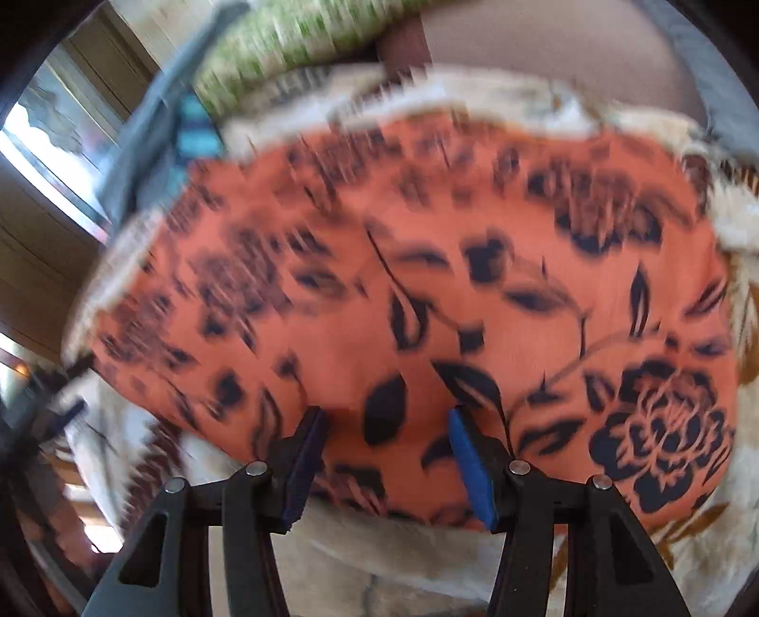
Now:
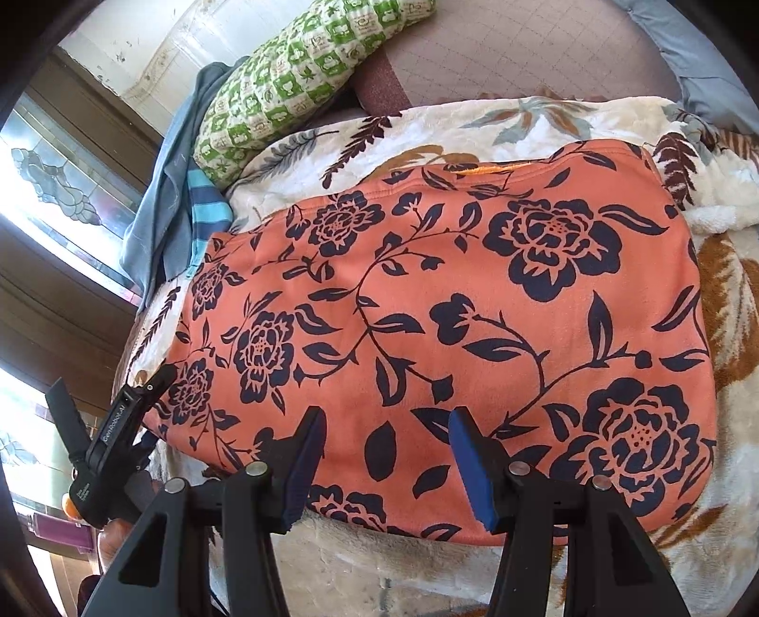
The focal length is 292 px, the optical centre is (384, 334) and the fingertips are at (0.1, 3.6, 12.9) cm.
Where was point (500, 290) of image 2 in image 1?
[544, 239]
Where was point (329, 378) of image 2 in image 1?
[327, 315]
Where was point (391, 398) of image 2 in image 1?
[406, 342]
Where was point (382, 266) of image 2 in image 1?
[402, 201]
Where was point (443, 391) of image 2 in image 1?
[472, 339]
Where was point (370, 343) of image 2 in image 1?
[385, 278]
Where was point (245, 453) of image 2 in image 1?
[201, 405]
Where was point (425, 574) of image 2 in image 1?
[424, 569]
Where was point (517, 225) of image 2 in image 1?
[560, 183]
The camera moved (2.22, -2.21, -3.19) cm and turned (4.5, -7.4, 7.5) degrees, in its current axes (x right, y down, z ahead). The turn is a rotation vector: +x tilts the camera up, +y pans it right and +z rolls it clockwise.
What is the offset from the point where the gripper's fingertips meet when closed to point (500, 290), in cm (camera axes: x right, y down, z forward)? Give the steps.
Same point in image 1: (544, 239)
Lens distortion: too large to triangulate
Estimated depth ≈ 13.9 cm
Right of the camera ≈ 5.9 cm
Down from the camera ≈ -2.2 cm
From the fingertips = (right, down, depth) − fingertips = (5.9, -2.2, 13.9) − (0.1, 3.6, 12.9) = (5.8, -5.8, 1.0) cm
Between the fingers? no
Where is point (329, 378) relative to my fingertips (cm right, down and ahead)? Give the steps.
Same point in image 1: (327, 315)
Lens distortion: small
Corrected for the turn = (327, 315) rotated by (-4.5, 7.4, -7.5) degrees = (365, 343)
Shift in x = 365 − 329 = 36 px
Pixels from centre = 365 − 384 = -19 px
Depth = (focal length × move right − pixels from centre × move ahead) ÷ shift = (292 × 2.22 − (-19) × (-3.19)) ÷ 36 = (648.24 − 60.61) ÷ 36 = 587.63 ÷ 36 = 16.3 cm
Right of the camera = (x − centre x) × depth ÷ focal length = (329 − 384) × 16.3 ÷ 292 = -3.1 cm
Down from the camera = (y − centre y) × depth ÷ focal length = (378 − 334) × 16.3 ÷ 292 = 2.5 cm
From the fingertips = (right, down, depth) − fingertips = (-3.1, 2.5, 16.3) − (0.1, 3.6, 12.9) = (-3.2, -1.1, 3.4) cm
Between the fingers? no
